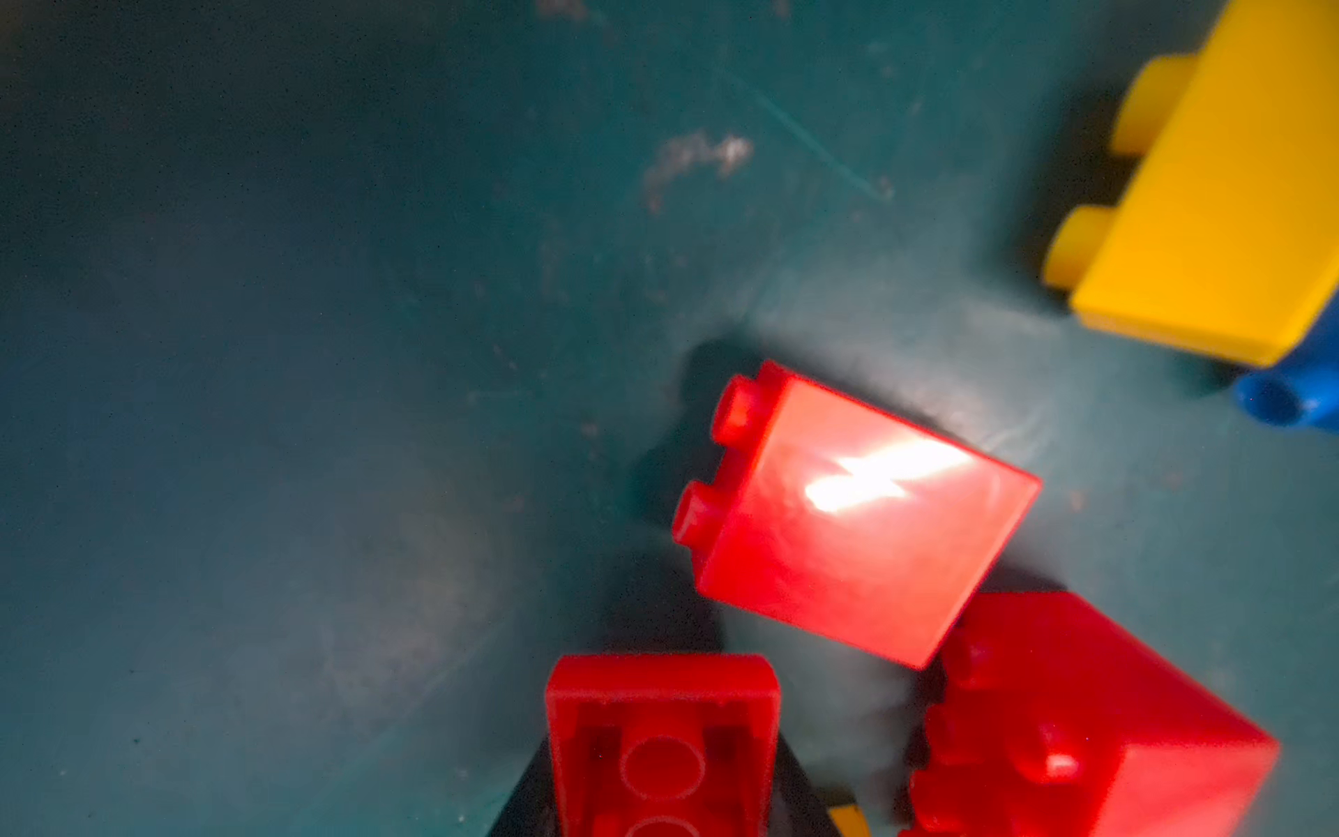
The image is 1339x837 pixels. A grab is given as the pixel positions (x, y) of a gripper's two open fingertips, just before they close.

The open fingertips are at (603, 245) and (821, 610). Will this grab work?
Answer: No

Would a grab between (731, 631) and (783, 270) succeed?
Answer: Yes

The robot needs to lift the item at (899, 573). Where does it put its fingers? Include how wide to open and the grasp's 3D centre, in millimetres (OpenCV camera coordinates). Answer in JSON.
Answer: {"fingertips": [[748, 632], [909, 319]], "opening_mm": 55, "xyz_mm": [26, 7, 77]}

